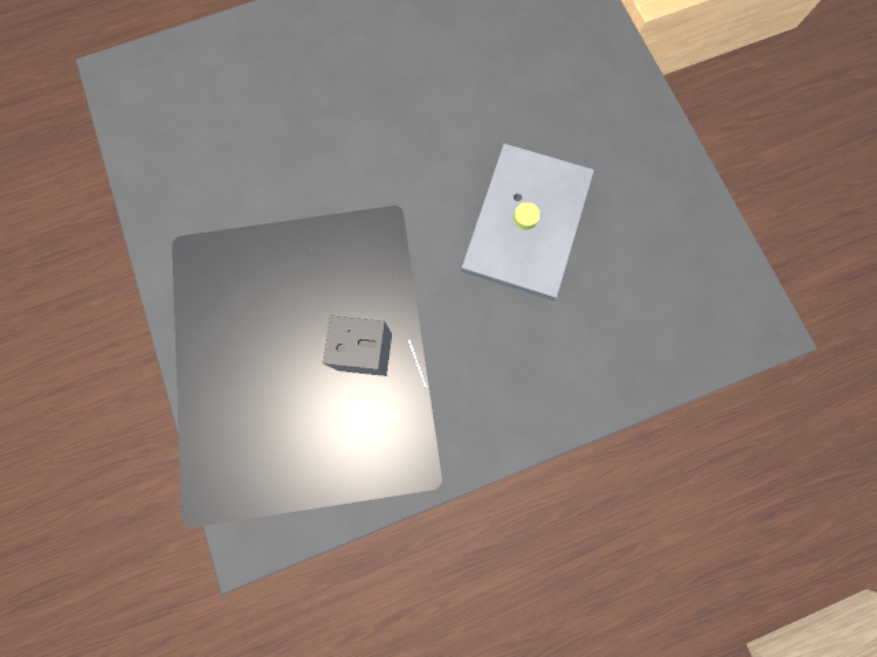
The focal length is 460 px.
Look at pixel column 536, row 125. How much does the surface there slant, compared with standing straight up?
approx. 90 deg

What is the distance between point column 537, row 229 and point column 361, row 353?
approx. 279 mm

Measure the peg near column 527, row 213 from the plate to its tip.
approx. 13 mm

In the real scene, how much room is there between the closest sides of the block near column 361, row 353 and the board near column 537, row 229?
approx. 121 mm

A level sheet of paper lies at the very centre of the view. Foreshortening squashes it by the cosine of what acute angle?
approx. 11 deg

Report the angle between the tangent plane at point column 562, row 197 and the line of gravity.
approx. 90 deg

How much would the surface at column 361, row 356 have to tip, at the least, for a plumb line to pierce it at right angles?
approx. 0 deg

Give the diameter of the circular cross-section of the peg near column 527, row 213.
approx. 32 mm

